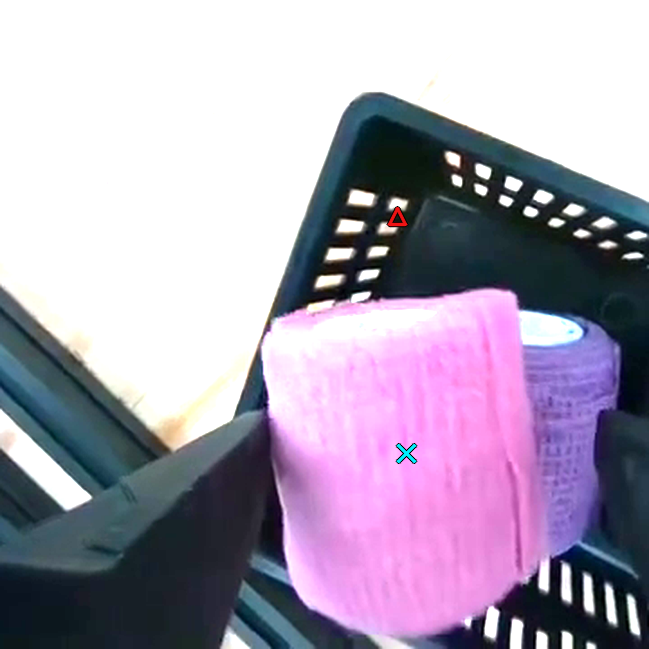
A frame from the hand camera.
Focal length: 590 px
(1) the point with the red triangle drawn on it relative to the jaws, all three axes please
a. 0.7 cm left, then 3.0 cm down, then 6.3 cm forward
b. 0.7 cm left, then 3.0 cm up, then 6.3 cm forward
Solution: b. 0.7 cm left, then 3.0 cm up, then 6.3 cm forward
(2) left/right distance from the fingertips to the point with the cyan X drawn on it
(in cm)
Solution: 0.6 cm left
